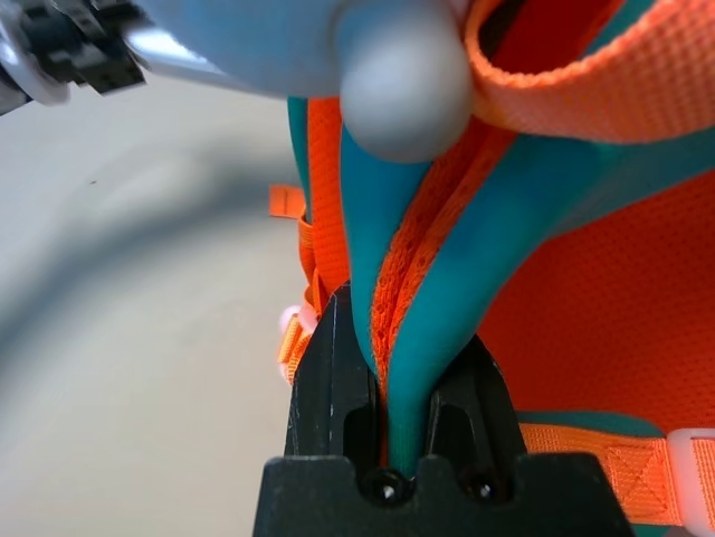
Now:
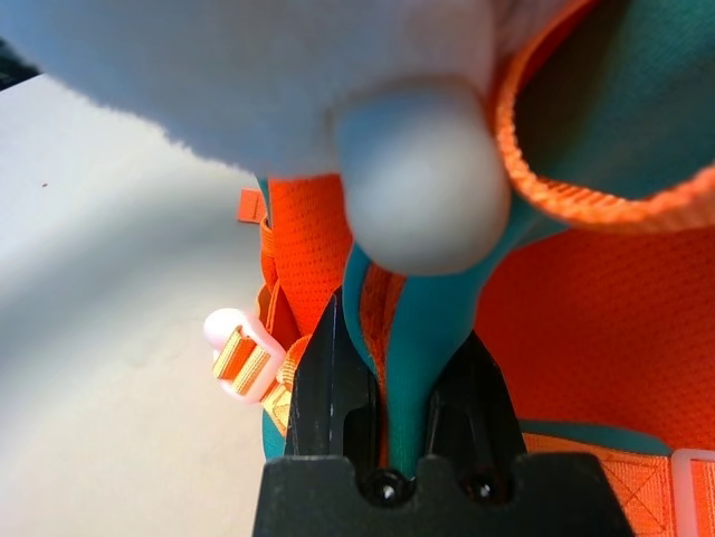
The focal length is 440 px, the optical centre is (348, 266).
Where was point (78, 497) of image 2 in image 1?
[149, 458]
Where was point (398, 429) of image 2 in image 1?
moved
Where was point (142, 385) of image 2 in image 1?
[195, 366]
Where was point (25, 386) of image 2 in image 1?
[93, 367]
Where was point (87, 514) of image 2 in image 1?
[158, 471]
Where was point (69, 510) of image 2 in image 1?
[143, 468]
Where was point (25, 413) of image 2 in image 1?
[96, 390]
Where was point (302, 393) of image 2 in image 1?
on the gripper
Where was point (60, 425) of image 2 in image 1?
[128, 400]
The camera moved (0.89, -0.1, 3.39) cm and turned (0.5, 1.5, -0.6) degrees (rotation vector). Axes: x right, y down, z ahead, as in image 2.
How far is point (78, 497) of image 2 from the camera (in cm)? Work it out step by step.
Match in image 1: (149, 458)
Lens distortion: small
With the camera's turn undone = (149, 458) rotated by (-0.5, -1.5, 0.6) degrees = (132, 463)
Shift in x = 132 - 78 = 54 px
Pixels from centre = 132 - 348 = -216 px
Depth = (focal length × move right - pixels from centre × move ahead) / shift = (440 × 0.89 - (-216) × 3.39) / 54 = (391.6 - (-732.24)) / 54 = 1123.84 / 54 = 20.8 cm
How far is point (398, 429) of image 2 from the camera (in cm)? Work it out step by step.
Match in image 1: it moved, so can't triangulate
Estimated depth ≈ 8.3 cm
